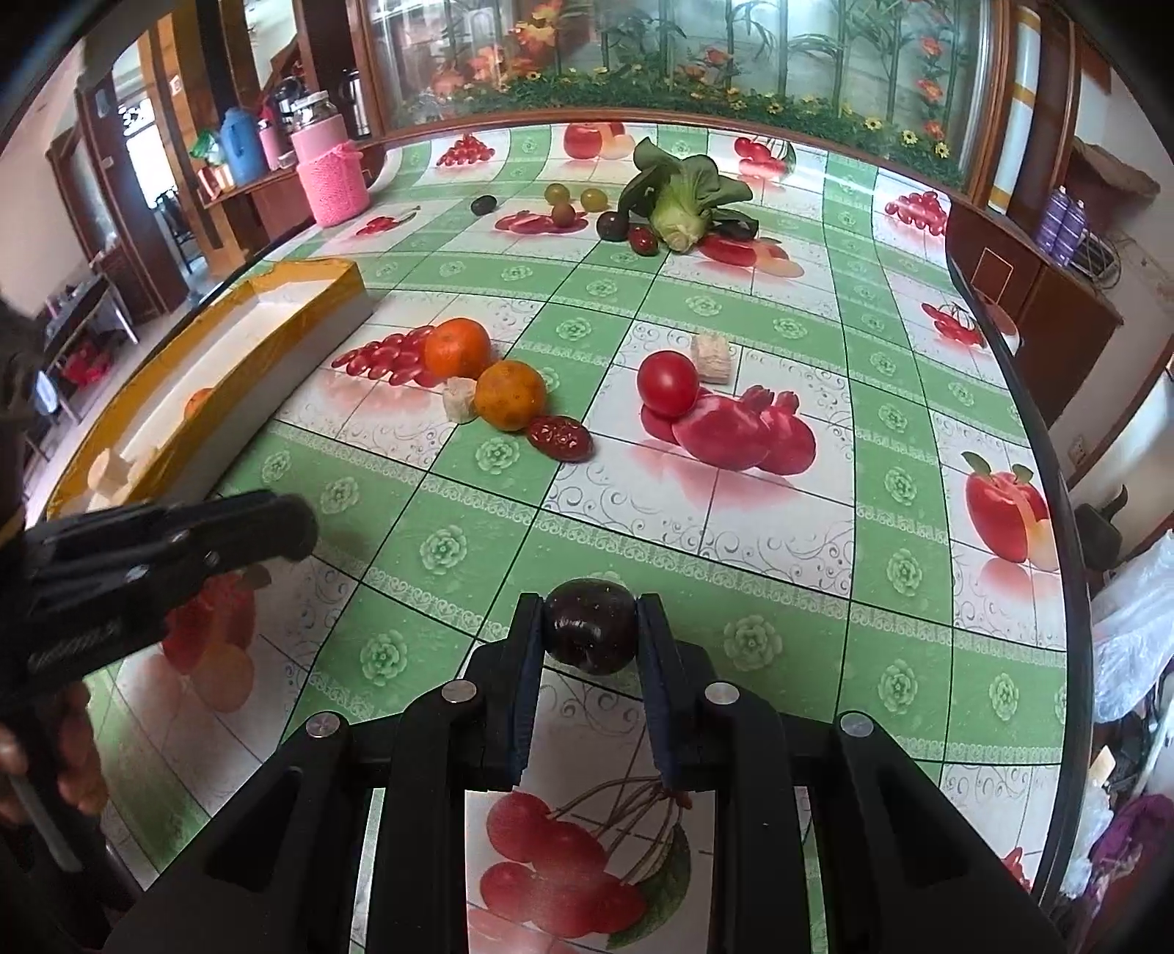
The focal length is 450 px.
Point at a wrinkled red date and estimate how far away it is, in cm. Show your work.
Position in the image: (560, 436)
Edge pixels: (531, 423), (593, 454)
Size in pixels = √((593 − 531)² + (454 − 423)²) = 69 px
True size ≈ 3.0 cm
Depth = focal length × true size / size in pixels = 450 × 3.0 / 69 = 19.6 cm
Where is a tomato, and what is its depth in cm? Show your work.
Position in the image: (665, 384)
Edge pixels: (656, 415), (679, 352)
Size in pixels = √((679 − 656)² + (415 − 352)²) = 67 px
True size ≈ 3.1 cm
Depth = focal length × true size / size in pixels = 450 × 3.1 / 67 = 20.8 cm
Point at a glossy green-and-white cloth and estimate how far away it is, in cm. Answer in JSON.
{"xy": [734, 528], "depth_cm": 17.4}
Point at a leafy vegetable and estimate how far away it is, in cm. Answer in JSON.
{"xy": [679, 199], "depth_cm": 29.2}
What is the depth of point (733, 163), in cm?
37.6
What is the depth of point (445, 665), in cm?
14.8
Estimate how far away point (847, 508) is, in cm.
17.7
